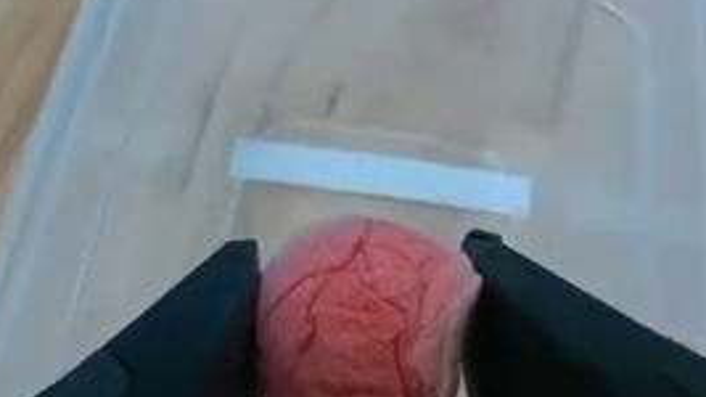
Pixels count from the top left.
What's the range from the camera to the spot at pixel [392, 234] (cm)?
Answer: 9.3 centimetres from the camera.
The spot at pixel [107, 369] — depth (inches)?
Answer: About 2.8 inches.
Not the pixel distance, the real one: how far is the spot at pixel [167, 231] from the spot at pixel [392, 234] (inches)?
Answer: 5.9 inches
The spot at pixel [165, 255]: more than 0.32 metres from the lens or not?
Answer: no
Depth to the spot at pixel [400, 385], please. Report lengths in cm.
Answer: Close to 8.7 centimetres.
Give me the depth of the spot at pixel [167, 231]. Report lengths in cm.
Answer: Roughly 23.2 centimetres.
